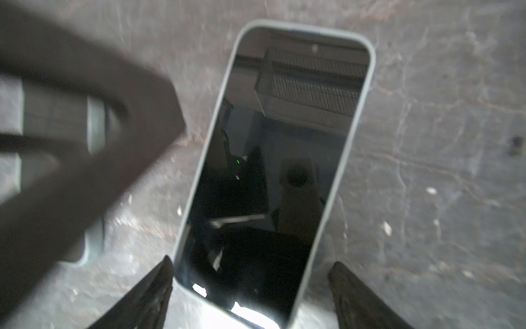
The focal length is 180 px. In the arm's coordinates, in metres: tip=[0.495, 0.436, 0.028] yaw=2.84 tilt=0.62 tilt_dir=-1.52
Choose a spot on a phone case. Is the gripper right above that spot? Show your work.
Phone case: pixel (301, 27)
Going straight down, the gripper lands at: (254, 261)
Offset right in the picture ≈ 0.029 m
Offset up in the picture ≈ 0.128 m
Picture right, in the arm's axes = (cos(yaw), sin(yaw)) = (cos(2.84), sin(2.84)) = (-0.955, 0.297)
Picture up, in the arm's axes = (-sin(yaw), cos(yaw)) = (-0.297, -0.955)
Move = offset right × picture right + offset up × picture up = 0.029 × (-0.955, 0.297) + 0.128 × (-0.297, -0.955) = (-0.066, -0.114) m
Goal = tip + move = (0.495, 0.436) + (-0.066, -0.114) = (0.429, 0.322) m
Distance to move = √((-0.066)² + (-0.114)²) = 0.132 m
Lined up (within 0.02 m)? 0.132 ≥ 0.02, so no
